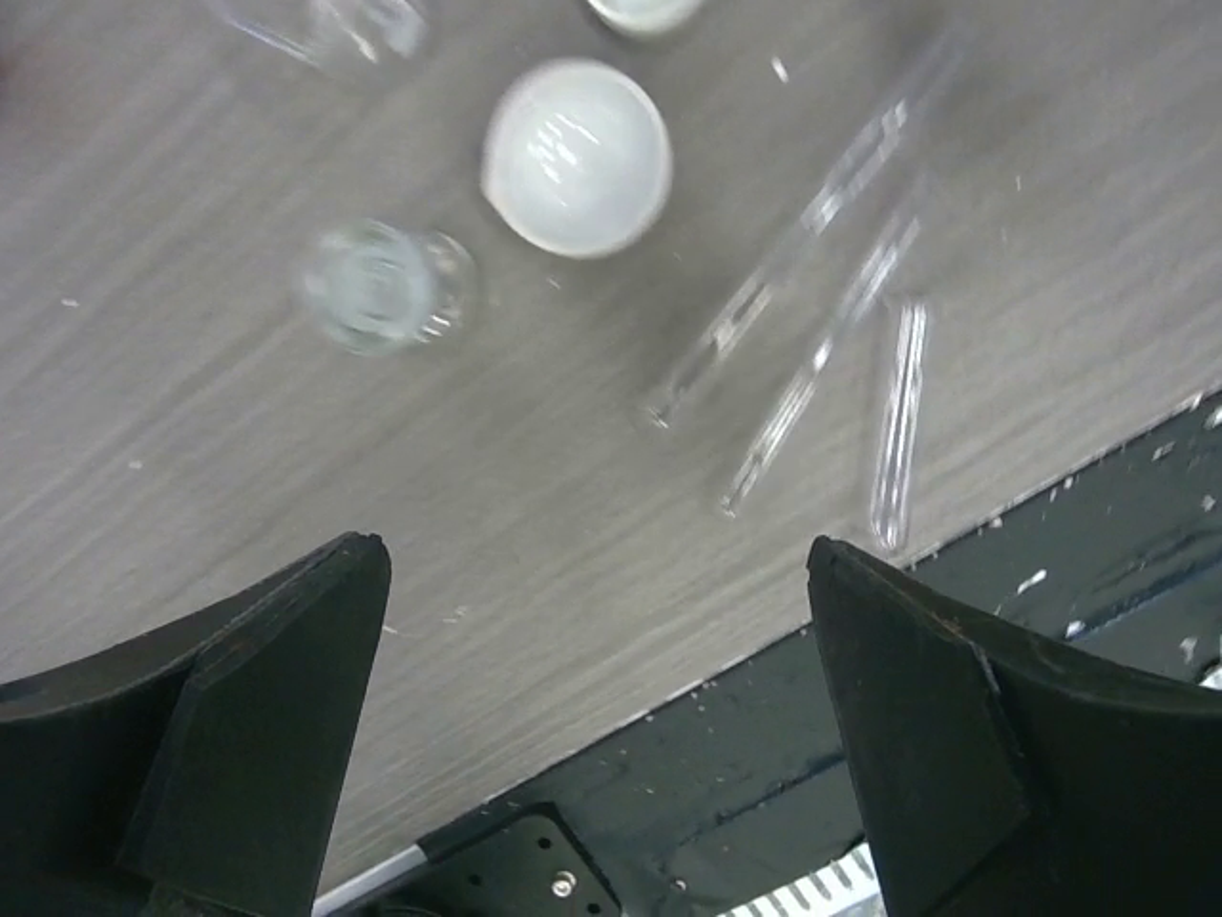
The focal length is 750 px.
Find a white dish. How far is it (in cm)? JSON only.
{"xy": [579, 163], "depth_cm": 27.3}
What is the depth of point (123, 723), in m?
0.068
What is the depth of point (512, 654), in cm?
33.2
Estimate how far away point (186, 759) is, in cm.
7.8
